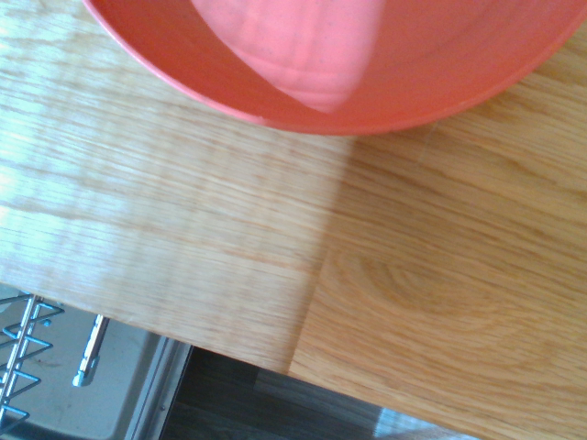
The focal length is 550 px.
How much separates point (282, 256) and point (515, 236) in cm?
10.7

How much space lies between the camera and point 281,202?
26.0cm

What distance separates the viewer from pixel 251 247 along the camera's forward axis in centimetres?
26.0

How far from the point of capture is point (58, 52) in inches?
10.40

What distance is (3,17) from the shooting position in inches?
10.41

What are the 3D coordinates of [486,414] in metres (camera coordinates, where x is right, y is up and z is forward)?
(0.088, -0.092, 0.256)

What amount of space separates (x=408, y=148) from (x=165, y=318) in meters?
0.138

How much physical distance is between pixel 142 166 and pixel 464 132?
0.150 metres

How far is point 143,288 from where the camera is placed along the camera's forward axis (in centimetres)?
26.1

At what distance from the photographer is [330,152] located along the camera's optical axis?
0.259 m

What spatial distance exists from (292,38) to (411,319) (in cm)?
13.9

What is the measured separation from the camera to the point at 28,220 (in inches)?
10.36

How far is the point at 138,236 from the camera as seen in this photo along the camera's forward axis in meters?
0.262

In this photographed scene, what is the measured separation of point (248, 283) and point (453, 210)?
0.101m

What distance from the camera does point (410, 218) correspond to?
25.7cm

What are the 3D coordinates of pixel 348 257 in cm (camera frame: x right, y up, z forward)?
(2.5, -2.0, 25.8)

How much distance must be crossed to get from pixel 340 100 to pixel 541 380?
0.513 feet

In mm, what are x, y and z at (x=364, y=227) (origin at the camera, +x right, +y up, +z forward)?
(32, -6, 258)
